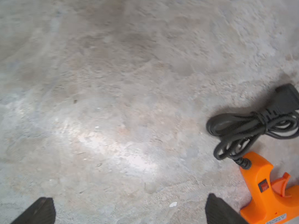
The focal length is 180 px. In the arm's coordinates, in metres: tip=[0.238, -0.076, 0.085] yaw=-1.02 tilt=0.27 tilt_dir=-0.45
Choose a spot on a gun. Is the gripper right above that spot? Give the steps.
Gun: at (275, 195)
Spot straight below the gripper: (112, 133)
Error right in the picture ≈ 0.182 m
Error up in the picture ≈ -0.088 m
Picture right, in the arm's axes = (cos(yaw), sin(yaw)) = (cos(-1.02), sin(-1.02)) = (0.523, -0.852)
Picture up, in the arm's axes = (-sin(yaw), cos(yaw)) = (0.852, 0.523)
Move = error right × picture right + error up × picture up = 0.182 × (0.523, -0.852) + (-0.088) × (0.852, 0.523) = (0.020, -0.201) m
Goal = tip + move = (0.238, -0.076) + (0.020, -0.201) = (0.258, -0.277) m
Length of the move = √(0.020² + (-0.201)²) = 0.202 m
Lined up (within 0.02 m)? 0.202 ≥ 0.02, so no
